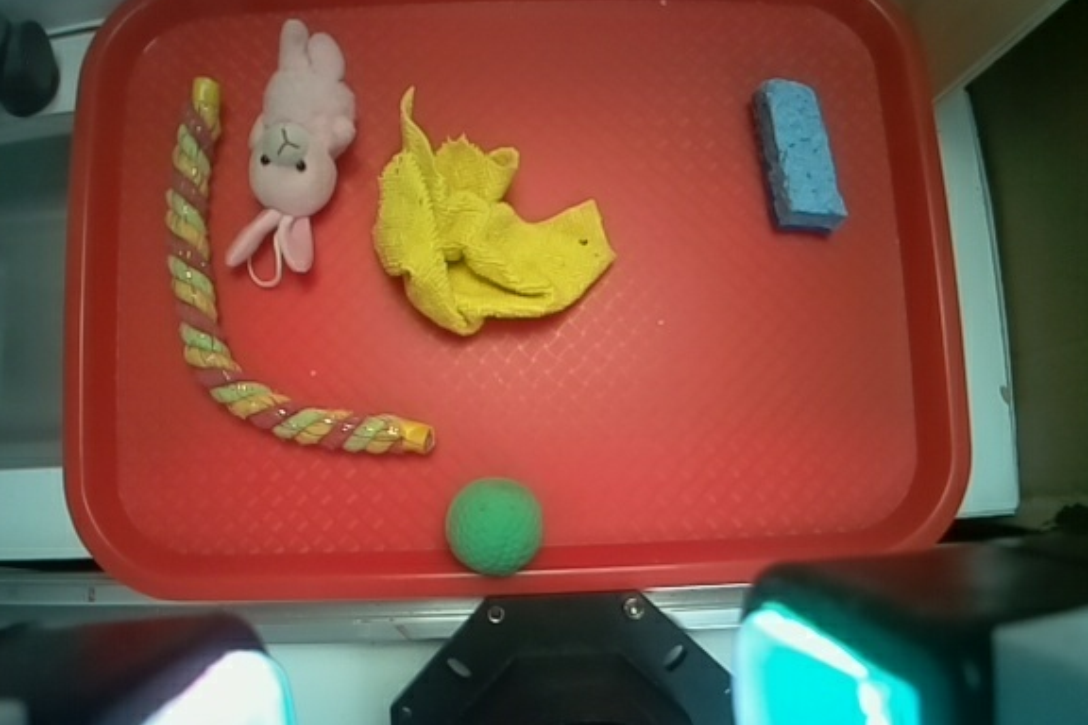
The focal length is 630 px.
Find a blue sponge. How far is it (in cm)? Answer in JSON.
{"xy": [799, 157], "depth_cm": 28.3}
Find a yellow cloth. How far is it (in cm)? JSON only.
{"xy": [482, 240], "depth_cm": 26.2}
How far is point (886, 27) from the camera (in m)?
0.295
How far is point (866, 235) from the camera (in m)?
0.302
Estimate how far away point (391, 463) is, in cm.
28.4
